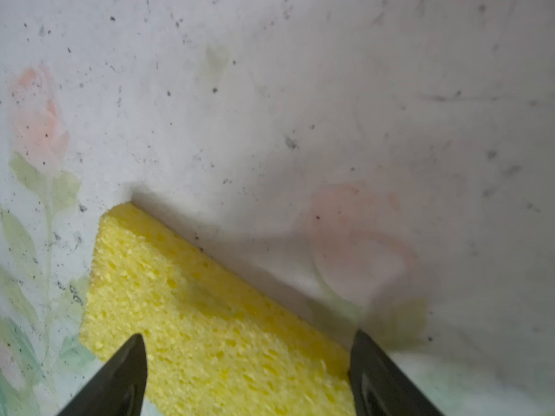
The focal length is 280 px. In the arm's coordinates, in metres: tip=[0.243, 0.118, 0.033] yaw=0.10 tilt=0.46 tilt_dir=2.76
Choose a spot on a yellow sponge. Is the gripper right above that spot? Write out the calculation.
Yellow sponge: at (240, 364)
Where the gripper would land: (249, 338)
Offset right in the image ~ -0.003 m
Offset up in the image ~ -0.012 m
Image right, in the arm's axes = (cos(yaw), sin(yaw)) = (cos(0.10), sin(0.10)) = (0.995, 0.100)
Image up, in the arm's axes = (-sin(yaw), cos(yaw)) = (-0.100, 0.995)
Move = offset right * image right + offset up * image up = -0.003 * (0.995, 0.100) + (-0.012) * (-0.100, 0.995) = (-0.002, -0.012) m
Target = tip + move = (0.243, 0.118) + (-0.002, -0.012) = (0.241, 0.106) m
Distance to move = sqrt((-0.002)**2 + (-0.012)**2) = 0.012 m
Lined up (within 0.02 m)? 0.012 < 0.02, so yes
